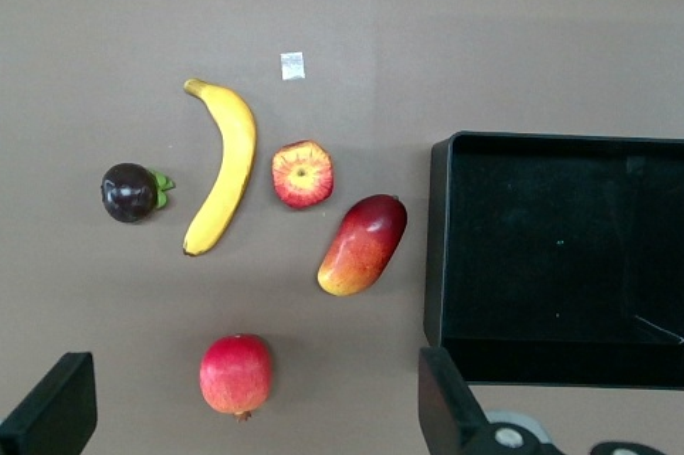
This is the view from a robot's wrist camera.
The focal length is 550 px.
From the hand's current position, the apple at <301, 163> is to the right.
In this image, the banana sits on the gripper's left.
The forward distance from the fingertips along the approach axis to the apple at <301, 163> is 393 millimeters.
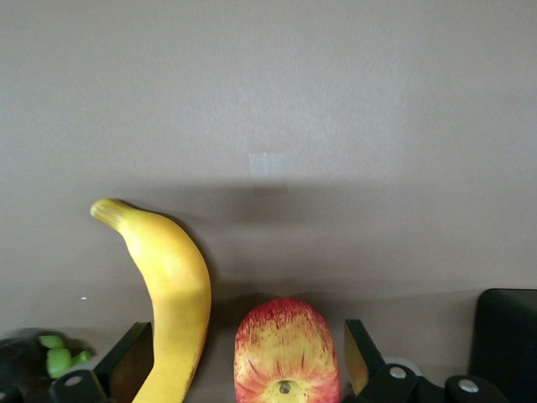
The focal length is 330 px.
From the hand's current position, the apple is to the right.
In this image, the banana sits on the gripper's left.
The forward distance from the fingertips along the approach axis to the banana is 41 millimeters.
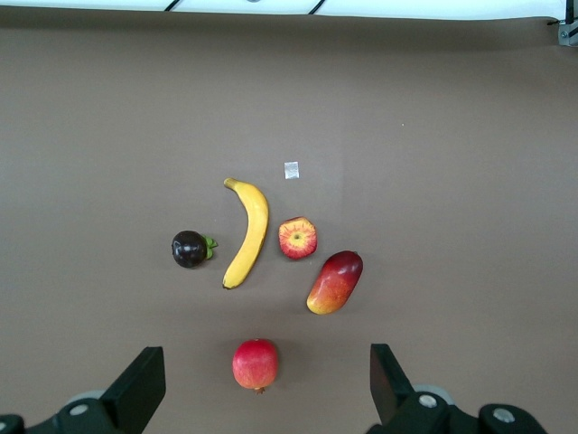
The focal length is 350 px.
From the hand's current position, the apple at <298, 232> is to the right.
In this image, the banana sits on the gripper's left.
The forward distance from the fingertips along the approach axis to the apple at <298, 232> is 402 millimeters.
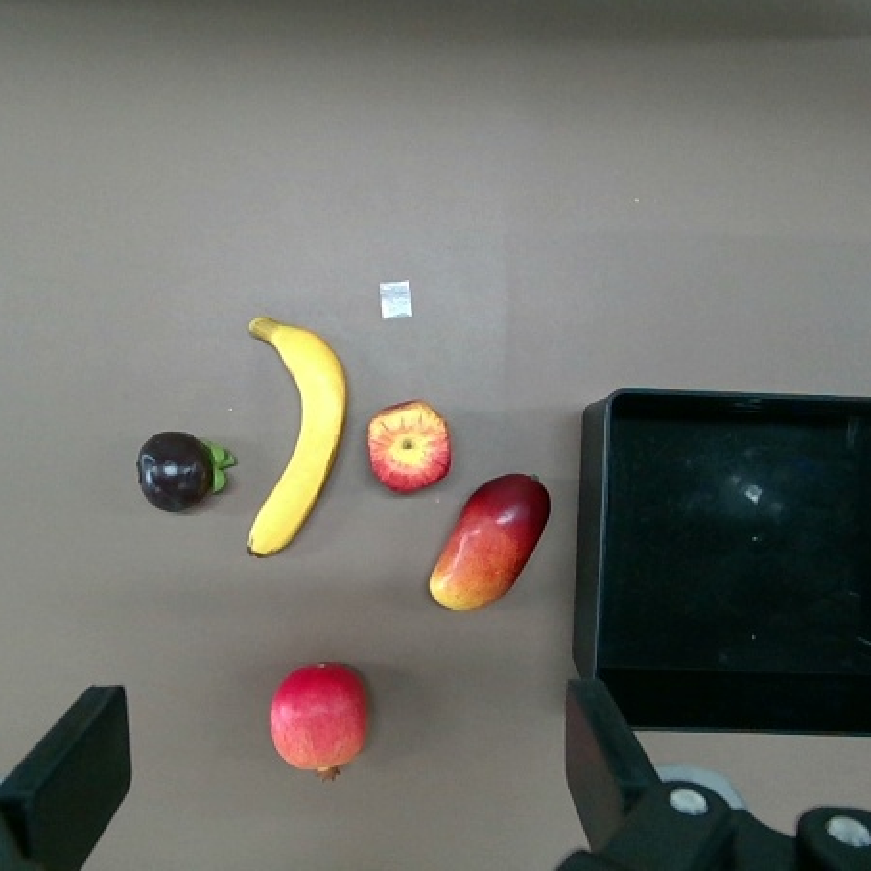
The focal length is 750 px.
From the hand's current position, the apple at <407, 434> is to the right.
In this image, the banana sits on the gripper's left.
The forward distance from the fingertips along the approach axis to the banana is 427 millimeters.
